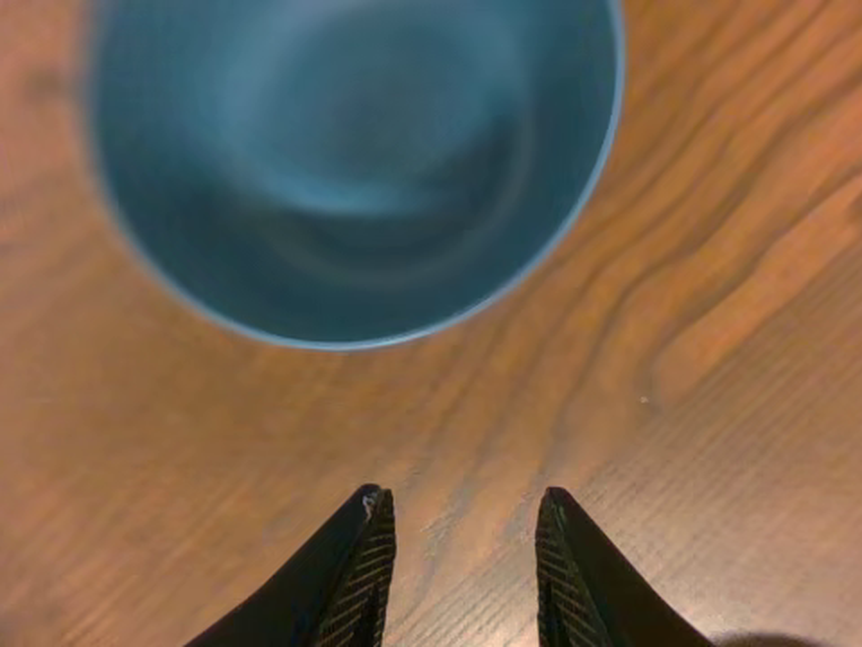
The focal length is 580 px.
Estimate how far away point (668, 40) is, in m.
0.225
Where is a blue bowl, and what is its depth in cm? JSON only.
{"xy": [349, 144], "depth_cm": 23.5}
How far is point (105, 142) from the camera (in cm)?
18.2
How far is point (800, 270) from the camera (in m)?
0.219
